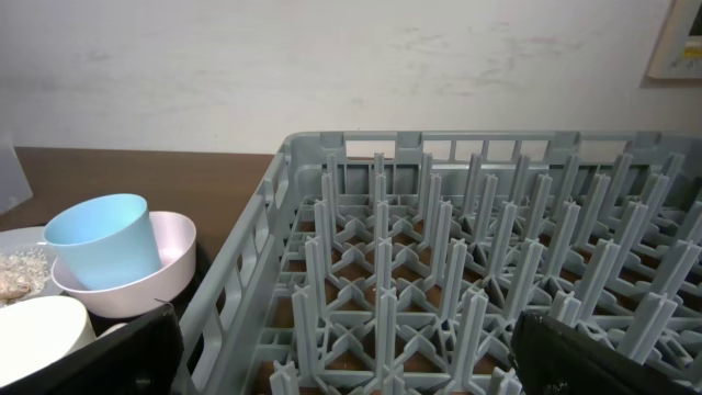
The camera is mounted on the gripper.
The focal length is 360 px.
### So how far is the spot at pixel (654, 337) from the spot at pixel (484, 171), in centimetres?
24.2cm

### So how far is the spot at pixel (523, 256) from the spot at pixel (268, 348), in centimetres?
20.2cm

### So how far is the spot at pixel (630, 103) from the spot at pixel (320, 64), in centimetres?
47.2cm

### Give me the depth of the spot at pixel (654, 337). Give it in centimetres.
20.8cm

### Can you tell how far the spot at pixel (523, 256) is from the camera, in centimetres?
25.5cm

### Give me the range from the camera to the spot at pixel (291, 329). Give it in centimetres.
28.6cm

